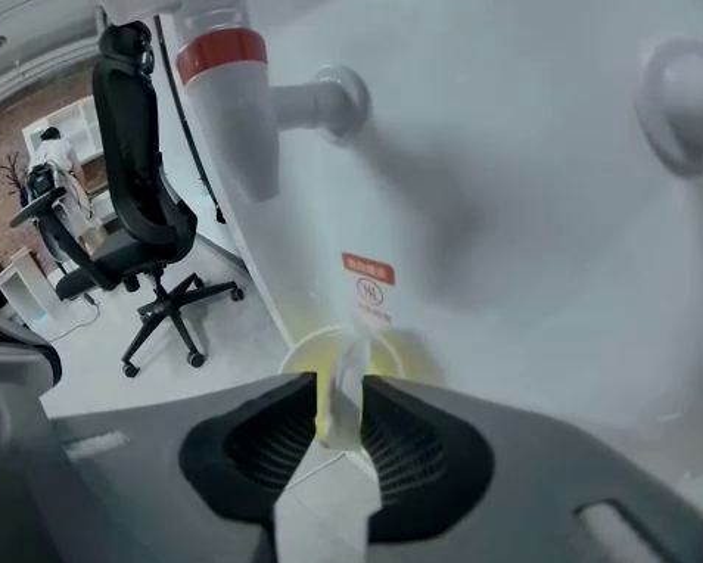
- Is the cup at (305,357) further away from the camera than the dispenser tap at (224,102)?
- yes
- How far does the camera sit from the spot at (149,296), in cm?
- 117.3 cm
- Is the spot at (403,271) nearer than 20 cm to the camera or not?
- yes
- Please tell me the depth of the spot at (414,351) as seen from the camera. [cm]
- 12.8 cm
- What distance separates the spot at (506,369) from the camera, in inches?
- 3.5 in
